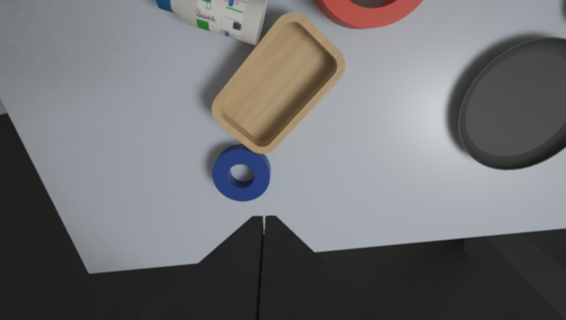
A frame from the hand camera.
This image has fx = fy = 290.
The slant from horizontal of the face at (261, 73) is 0°.
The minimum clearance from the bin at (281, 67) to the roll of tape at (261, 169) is 5 mm.
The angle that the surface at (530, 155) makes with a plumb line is 64°.
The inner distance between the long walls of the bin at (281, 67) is 68 mm.
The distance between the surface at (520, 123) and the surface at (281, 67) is 283 mm.
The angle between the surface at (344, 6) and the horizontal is 0°.
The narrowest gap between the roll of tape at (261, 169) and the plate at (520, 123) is 220 mm.
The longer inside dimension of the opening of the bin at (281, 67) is 123 mm.
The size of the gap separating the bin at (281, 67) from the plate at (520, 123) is 137 mm.
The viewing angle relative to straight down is 23°.
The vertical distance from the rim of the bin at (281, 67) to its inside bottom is 21 mm.
